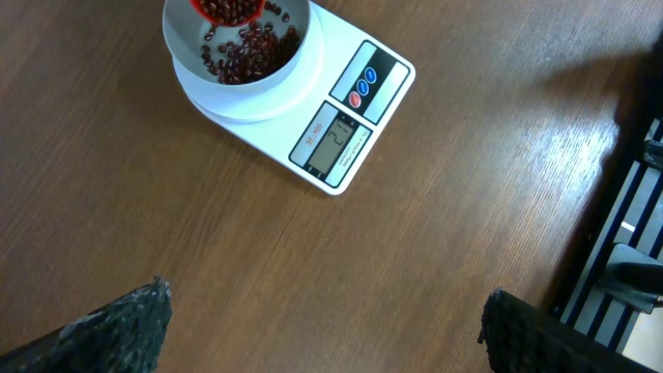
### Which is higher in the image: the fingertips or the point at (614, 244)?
The point at (614, 244) is higher in the image.

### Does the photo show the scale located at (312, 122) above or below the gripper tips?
In the photo, the scale located at (312, 122) is above the gripper tips.

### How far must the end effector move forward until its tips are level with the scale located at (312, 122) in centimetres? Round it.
Still 25 centimeters.

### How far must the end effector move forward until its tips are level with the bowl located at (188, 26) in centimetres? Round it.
Still 26 centimeters.

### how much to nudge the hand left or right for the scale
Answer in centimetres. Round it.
Roughly 2 centimeters left for the scale.

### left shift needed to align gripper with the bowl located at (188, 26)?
Yep.

